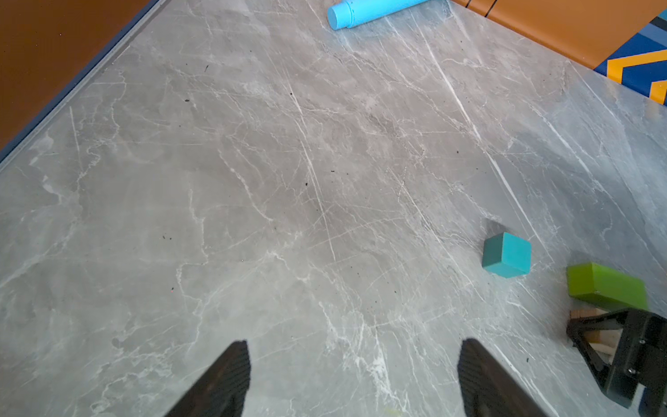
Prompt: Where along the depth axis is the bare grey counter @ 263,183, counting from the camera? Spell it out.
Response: Twenty-nine centimetres

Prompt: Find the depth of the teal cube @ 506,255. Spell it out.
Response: Twenty-seven centimetres

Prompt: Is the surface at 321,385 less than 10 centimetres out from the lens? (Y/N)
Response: N

